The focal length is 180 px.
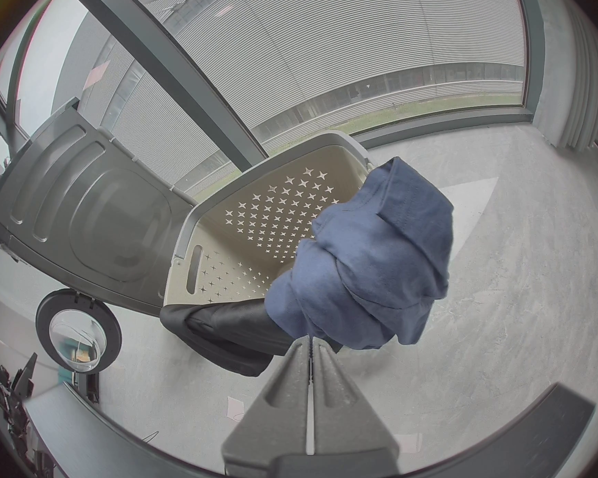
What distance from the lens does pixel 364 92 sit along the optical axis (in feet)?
1.868

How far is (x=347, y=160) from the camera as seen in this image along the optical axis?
0.265 metres

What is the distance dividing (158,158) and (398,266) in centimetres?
121.4

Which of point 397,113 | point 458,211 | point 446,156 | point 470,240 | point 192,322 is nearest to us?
point 192,322

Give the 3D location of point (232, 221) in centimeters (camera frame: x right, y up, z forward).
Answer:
(-15.4, 4.2, 40.4)

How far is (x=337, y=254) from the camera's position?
0.136 m

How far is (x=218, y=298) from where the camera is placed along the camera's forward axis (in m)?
0.368

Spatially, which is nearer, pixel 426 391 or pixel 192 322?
pixel 192 322

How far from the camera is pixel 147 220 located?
41.8 cm

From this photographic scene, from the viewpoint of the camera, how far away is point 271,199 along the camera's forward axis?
1.205 ft

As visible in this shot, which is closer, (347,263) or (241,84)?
(347,263)

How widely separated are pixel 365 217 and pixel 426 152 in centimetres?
69.4

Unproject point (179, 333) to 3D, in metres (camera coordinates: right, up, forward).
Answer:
(-0.179, -0.140, 0.216)

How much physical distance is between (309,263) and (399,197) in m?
0.094

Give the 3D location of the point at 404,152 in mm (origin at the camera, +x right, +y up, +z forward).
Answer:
(426, 358, 618)

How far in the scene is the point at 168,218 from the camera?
482 millimetres

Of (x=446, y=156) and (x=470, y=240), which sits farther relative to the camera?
(x=446, y=156)

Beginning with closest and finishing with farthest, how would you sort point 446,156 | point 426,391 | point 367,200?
point 367,200
point 426,391
point 446,156

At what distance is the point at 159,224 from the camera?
0.453 meters

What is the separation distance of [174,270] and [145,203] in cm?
28.5

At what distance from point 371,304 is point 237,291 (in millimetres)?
377

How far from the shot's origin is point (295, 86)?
0.571 m

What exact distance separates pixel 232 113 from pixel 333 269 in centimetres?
82.7
